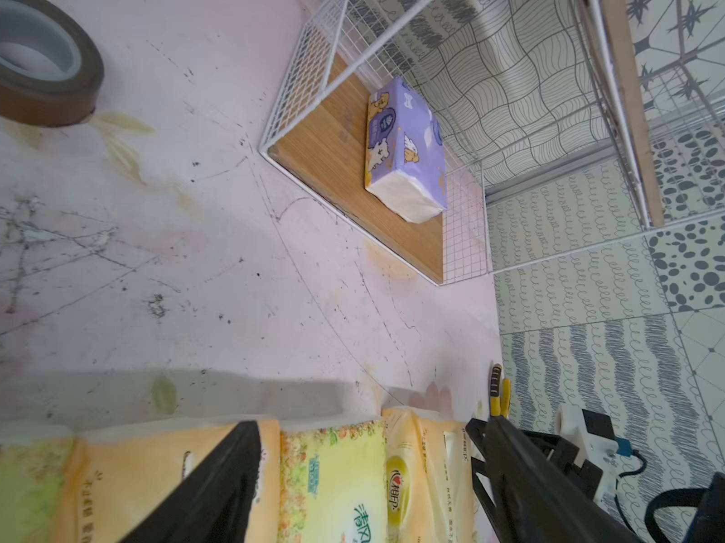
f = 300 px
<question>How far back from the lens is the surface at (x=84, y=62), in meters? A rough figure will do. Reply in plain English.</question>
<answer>Along the camera's viewing axis, the surface at (x=84, y=62) is 0.17 m out.</answer>
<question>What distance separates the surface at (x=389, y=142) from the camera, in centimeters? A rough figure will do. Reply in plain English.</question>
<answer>The range from the camera to the surface at (x=389, y=142) is 33 cm.</answer>
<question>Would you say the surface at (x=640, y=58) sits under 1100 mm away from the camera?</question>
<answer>Yes</answer>
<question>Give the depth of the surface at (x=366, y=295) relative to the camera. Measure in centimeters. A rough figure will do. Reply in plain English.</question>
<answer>In camera coordinates, the surface at (x=366, y=295) has a depth of 33 cm.</answer>
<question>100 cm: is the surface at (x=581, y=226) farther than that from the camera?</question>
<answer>No</answer>
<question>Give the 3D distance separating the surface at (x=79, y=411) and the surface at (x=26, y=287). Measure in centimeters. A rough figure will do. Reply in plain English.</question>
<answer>The real-world distance between the surface at (x=79, y=411) and the surface at (x=26, y=287) is approximately 6 cm.</answer>
